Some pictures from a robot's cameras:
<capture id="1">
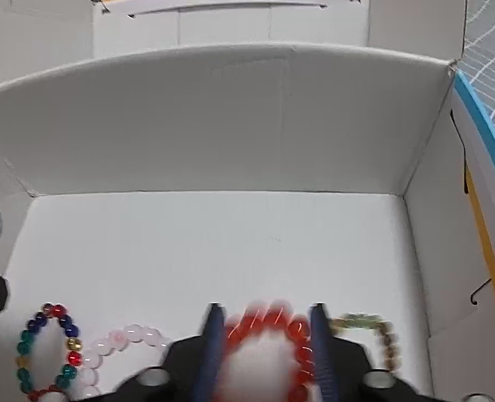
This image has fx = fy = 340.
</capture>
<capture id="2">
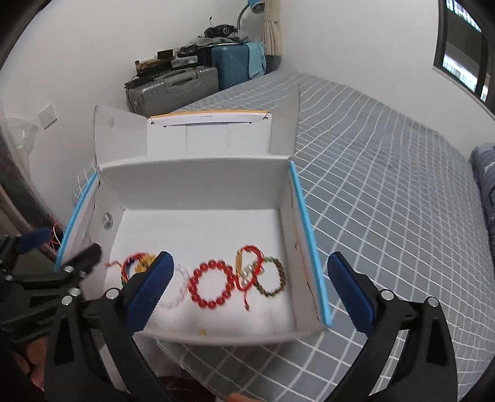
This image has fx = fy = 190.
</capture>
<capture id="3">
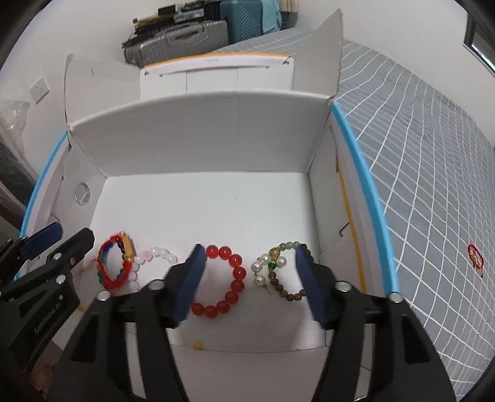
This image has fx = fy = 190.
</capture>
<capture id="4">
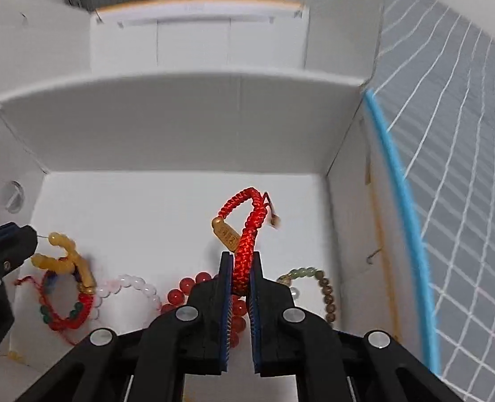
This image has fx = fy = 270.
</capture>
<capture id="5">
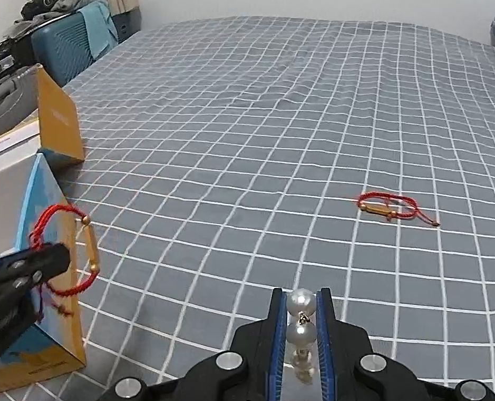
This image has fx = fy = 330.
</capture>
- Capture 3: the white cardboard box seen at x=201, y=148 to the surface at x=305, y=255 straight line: 17 centimeters
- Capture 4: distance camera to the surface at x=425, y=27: 56 centimeters
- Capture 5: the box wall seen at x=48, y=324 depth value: 23 centimeters
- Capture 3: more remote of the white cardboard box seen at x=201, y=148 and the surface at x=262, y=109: the white cardboard box seen at x=201, y=148
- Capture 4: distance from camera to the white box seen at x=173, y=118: 21 centimeters
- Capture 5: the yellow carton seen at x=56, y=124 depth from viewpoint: 42 centimeters
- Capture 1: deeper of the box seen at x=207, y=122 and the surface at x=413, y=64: the box seen at x=207, y=122
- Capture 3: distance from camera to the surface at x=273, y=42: 63 centimeters
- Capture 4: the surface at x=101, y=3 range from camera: 49 centimeters
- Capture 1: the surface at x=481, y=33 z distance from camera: 49 centimeters
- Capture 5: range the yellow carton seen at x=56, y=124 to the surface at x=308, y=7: 96 centimeters
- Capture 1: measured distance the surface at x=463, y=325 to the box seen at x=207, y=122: 19 centimeters
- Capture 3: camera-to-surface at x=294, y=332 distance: 16 centimeters
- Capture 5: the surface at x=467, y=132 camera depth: 51 centimeters
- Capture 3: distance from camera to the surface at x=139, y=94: 33 centimeters
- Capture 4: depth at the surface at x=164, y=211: 25 centimeters
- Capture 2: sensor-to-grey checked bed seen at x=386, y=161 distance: 53 centimeters
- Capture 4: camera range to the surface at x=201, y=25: 34 centimeters
